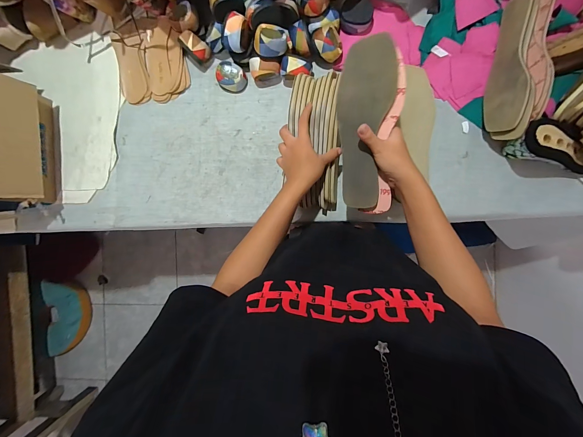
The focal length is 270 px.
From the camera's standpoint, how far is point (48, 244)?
49.11 inches

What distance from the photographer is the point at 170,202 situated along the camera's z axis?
60.0cm

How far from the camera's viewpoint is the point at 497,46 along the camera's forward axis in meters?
0.511

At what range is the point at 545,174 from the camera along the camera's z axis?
0.519 meters

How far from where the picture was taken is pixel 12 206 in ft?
1.758

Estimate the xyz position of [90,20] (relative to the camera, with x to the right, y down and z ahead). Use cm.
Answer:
(-44.6, -43.8, 60.7)

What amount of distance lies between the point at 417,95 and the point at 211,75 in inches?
16.77

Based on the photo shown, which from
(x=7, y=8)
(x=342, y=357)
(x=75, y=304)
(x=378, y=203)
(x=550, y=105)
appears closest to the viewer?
(x=342, y=357)

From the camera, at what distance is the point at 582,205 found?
0.537 m

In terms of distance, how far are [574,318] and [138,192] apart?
4.278 feet

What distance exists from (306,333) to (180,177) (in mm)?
500

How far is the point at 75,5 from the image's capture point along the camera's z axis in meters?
0.558

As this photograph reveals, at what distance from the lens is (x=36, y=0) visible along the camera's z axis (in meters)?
0.548

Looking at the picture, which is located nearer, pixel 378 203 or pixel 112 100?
pixel 378 203

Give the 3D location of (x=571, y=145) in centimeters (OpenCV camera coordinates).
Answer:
(48.0, -12.5, 46.9)

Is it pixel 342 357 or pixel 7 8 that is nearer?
pixel 342 357

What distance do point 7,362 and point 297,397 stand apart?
5.629 feet

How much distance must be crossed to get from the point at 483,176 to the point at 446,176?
65 mm

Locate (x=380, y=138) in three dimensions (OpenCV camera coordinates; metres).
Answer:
(0.134, -0.120, 0.413)

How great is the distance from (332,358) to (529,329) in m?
1.219

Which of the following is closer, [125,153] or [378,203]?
[378,203]

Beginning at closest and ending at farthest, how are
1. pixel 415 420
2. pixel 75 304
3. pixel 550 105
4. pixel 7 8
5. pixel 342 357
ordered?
1. pixel 342 357
2. pixel 415 420
3. pixel 550 105
4. pixel 7 8
5. pixel 75 304

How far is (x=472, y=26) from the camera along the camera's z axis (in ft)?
1.704
